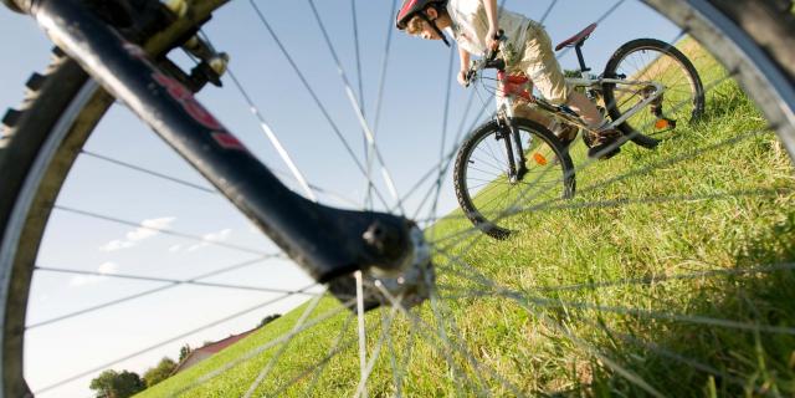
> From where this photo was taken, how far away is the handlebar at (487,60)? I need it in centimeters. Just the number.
256.1
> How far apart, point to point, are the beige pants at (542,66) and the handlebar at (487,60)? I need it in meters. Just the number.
0.300
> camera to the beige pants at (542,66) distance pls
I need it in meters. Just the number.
2.675
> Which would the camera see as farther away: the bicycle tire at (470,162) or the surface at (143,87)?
bicycle tire at (470,162)
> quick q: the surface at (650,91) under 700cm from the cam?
yes
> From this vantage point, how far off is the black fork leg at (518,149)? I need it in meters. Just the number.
2.544
